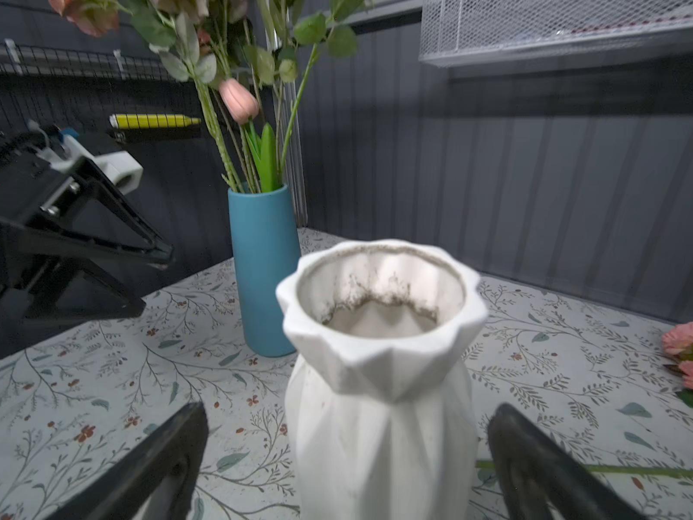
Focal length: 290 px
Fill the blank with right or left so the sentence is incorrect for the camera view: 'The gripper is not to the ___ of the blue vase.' right
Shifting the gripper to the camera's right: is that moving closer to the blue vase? no
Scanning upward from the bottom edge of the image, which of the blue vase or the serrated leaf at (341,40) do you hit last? the serrated leaf
